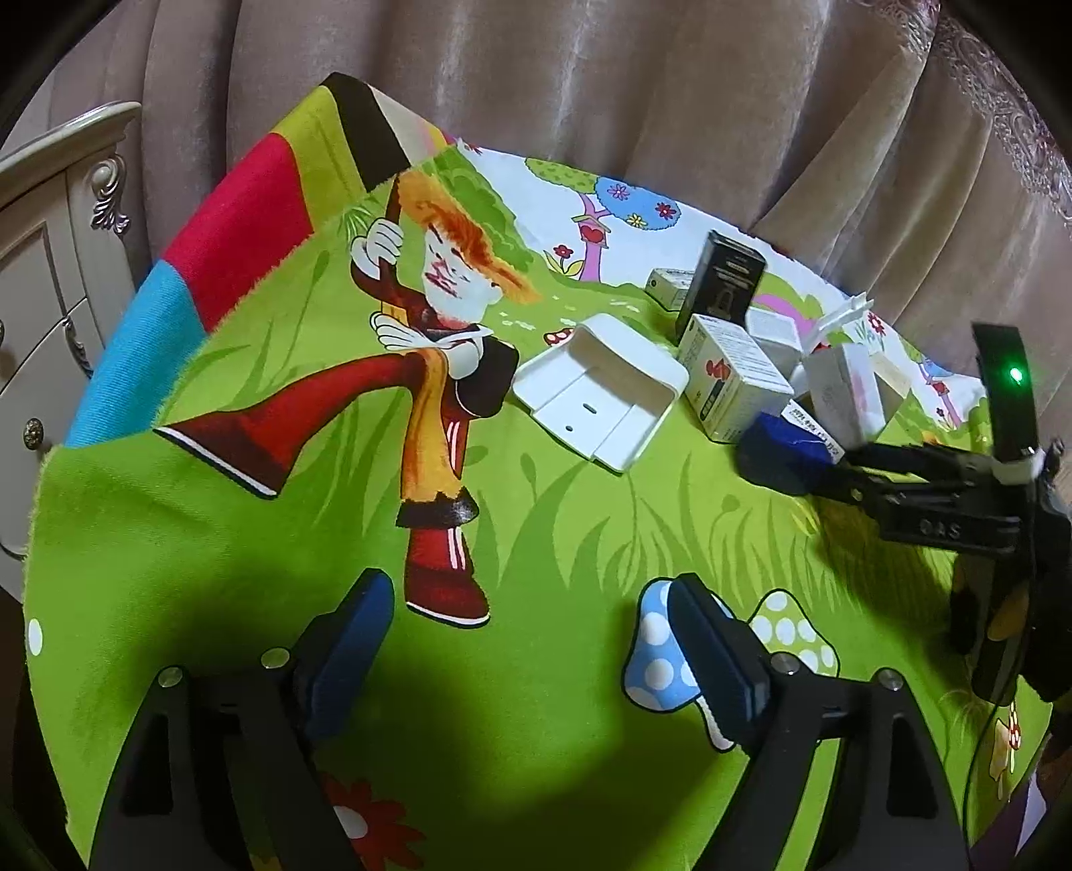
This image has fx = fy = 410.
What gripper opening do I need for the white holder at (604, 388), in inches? About 2.6 in, judging by the image.
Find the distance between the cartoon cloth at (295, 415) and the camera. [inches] Somewhere near 3.9 in.
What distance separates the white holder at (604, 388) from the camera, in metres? It's about 0.201 m away.
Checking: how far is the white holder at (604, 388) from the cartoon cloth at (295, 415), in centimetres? 14.6 cm or so.
